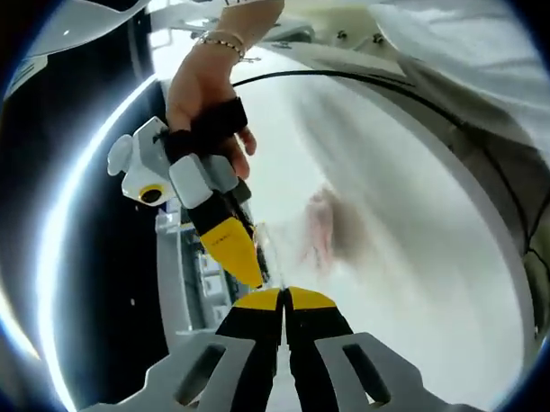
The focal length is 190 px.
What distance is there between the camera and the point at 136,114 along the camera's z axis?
3.371 metres

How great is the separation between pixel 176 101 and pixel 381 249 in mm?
238

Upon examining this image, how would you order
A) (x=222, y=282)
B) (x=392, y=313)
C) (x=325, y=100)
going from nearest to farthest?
(x=392, y=313) < (x=325, y=100) < (x=222, y=282)

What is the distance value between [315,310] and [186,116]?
0.612ft

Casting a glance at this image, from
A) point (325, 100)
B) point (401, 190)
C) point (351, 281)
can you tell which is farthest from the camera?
point (351, 281)

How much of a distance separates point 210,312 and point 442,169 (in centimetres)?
327.6

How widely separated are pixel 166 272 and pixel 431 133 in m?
4.025

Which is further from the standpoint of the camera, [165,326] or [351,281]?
[165,326]

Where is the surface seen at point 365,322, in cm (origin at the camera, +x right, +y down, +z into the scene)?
(10.9, 14.5, 18.4)

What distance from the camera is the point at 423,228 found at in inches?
3.78

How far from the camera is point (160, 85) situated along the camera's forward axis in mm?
4336

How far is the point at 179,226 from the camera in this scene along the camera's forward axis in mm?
2818

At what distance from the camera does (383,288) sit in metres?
0.146

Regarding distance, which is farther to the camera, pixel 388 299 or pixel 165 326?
pixel 165 326

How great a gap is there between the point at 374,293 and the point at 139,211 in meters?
4.295

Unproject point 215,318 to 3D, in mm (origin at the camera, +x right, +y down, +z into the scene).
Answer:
(-922, 1715, 2446)

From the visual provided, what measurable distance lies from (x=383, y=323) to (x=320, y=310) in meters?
0.136

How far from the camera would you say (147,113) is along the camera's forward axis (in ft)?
12.528

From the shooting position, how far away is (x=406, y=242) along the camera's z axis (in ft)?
0.374

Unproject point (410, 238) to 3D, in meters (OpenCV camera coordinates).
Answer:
(0.096, 0.024, 0.110)

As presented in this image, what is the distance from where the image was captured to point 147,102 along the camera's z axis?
376.8 cm

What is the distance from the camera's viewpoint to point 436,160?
0.253 feet

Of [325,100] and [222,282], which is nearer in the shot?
[325,100]
